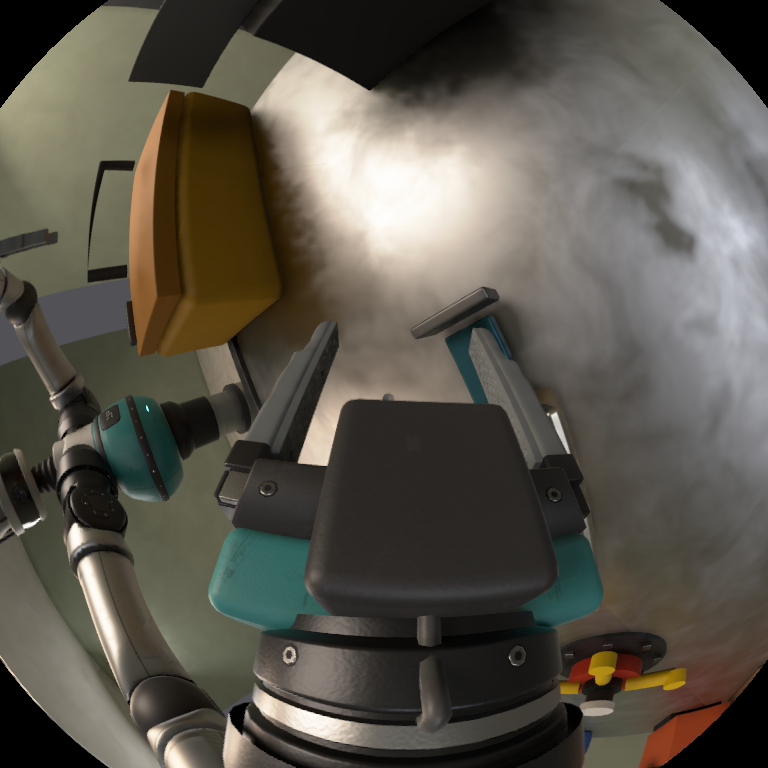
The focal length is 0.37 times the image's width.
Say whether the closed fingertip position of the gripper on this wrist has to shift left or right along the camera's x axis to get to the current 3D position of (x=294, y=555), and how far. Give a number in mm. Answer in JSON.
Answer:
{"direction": "left", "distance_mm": 29}

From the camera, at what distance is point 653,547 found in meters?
0.13

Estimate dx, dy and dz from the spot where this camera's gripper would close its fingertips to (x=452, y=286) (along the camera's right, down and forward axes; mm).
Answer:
(36, -41, 23)

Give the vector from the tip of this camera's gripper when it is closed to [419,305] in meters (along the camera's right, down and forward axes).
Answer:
(0.014, -0.031, 0.042)

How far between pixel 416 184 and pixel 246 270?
0.18 meters

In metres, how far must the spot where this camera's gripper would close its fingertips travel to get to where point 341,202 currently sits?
0.16

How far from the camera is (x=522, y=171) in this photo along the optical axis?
0.14 metres

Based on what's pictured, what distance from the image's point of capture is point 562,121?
103 millimetres

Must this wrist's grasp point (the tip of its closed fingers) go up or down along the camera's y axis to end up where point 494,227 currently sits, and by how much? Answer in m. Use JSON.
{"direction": "up", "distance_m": 0.075}

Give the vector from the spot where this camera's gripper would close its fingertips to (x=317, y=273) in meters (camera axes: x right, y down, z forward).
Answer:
(-0.078, -0.081, 0.095)

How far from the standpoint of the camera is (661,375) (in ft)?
0.38

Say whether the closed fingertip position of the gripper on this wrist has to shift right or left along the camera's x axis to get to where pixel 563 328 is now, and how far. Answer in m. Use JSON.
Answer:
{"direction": "right", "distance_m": 0.100}

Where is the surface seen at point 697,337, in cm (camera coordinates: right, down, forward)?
(19.1, -2.8, 9.5)

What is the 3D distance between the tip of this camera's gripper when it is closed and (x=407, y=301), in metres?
0.06

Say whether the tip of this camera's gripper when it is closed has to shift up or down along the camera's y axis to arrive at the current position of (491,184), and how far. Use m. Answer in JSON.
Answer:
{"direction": "up", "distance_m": 0.106}

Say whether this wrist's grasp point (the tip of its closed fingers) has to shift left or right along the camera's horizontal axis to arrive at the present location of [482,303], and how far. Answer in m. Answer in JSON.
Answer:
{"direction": "right", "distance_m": 0.043}

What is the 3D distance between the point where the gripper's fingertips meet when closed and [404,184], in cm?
13.0

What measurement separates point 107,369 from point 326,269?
357.9 centimetres

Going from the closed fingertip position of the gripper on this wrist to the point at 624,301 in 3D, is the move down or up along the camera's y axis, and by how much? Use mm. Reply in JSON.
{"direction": "up", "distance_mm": 21}

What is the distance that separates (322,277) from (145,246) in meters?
0.19
